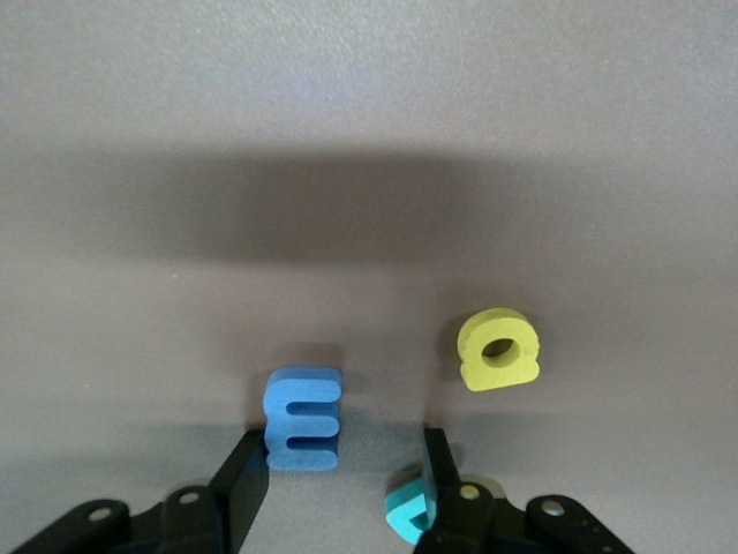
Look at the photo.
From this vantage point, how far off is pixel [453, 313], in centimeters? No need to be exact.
I'd estimate 14 centimeters.
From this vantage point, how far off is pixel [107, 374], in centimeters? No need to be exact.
I'd estimate 14 centimeters.
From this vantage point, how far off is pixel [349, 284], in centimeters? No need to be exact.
I'd estimate 13 centimeters.
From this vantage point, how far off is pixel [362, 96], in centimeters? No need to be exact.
I'd estimate 12 centimeters.
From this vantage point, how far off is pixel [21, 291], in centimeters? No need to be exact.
I'd estimate 13 centimeters.
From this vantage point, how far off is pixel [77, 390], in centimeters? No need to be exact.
I'd estimate 14 centimeters.
